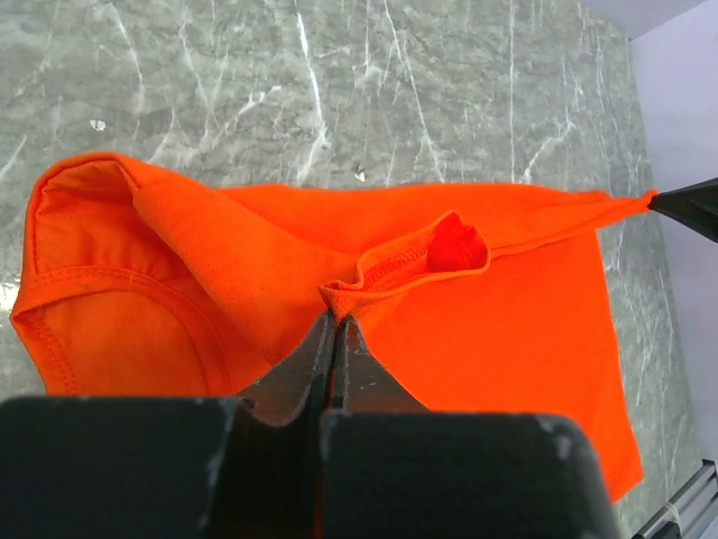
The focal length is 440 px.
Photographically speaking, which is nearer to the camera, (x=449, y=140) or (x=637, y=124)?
(x=449, y=140)

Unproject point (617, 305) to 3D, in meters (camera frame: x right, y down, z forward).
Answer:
(0.339, 0.044, 0.567)

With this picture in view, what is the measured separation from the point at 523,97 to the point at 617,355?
331 mm

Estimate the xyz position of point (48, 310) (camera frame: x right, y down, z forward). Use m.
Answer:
(-0.147, 0.018, 0.206)

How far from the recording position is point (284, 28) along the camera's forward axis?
315 millimetres

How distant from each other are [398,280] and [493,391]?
0.238 meters

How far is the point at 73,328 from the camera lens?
0.702ft

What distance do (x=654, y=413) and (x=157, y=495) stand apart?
0.727 m

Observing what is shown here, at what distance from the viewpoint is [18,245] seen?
20.9 cm

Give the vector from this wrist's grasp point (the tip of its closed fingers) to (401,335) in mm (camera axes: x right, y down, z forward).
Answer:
(40, 32, 199)

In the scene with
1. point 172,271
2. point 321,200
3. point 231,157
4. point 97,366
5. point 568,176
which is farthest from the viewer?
point 568,176

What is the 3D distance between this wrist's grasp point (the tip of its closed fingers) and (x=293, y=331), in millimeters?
59

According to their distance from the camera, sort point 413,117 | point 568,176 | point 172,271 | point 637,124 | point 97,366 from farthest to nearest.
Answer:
point 637,124, point 568,176, point 413,117, point 172,271, point 97,366

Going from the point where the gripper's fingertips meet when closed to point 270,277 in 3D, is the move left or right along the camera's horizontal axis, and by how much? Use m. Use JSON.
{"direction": "left", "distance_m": 0.036}

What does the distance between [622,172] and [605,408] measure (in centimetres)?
34.2

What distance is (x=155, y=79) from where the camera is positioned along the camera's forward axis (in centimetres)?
25.7

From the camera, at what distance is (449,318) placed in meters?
0.381

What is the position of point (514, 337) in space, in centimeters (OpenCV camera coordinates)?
(15.3, 6.3, 42.7)

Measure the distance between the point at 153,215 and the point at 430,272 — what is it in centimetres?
14.1

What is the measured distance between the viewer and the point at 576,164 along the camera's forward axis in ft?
1.805

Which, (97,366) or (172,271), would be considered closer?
(97,366)

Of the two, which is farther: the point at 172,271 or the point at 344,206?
the point at 344,206

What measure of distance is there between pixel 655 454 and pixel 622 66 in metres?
0.574

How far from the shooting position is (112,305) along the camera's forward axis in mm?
225

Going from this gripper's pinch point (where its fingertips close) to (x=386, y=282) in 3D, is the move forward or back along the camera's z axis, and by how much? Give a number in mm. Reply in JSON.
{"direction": "forward", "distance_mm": 56}

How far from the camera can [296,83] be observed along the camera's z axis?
0.316 metres

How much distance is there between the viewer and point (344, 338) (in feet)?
0.389
